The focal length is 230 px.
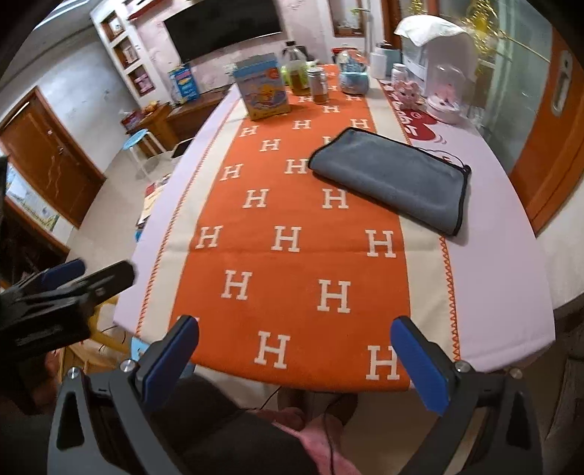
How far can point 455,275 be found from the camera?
0.904 ft

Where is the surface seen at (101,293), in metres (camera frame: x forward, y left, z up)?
(0.097, 0.114, -0.031)

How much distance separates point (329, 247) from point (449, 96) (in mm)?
567

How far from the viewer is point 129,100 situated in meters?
2.113

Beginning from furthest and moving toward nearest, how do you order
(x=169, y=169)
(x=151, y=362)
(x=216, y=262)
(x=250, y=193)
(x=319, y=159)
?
(x=169, y=169), (x=250, y=193), (x=319, y=159), (x=216, y=262), (x=151, y=362)

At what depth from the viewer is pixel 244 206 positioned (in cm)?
42.6

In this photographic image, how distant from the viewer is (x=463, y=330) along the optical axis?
0.232 metres

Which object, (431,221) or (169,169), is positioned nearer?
(431,221)

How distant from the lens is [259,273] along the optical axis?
1.131ft

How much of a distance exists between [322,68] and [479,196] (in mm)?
521

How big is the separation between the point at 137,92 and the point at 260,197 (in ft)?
9.552

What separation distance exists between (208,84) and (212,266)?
2551 millimetres

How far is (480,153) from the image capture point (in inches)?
15.55

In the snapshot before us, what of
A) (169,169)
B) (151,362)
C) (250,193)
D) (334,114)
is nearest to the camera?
(151,362)

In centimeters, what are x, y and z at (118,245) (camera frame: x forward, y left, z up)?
(163.6, 157.7, -5.0)

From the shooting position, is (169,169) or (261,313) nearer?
(261,313)

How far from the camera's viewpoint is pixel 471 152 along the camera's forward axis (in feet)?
1.314

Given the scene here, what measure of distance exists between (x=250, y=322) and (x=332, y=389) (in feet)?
0.487

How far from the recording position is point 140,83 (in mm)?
1814

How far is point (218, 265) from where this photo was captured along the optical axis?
14.50 inches

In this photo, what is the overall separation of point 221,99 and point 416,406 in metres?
2.677

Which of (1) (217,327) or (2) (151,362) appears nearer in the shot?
(2) (151,362)

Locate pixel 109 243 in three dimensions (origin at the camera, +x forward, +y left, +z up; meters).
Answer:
(1.690, 1.767, -0.032)
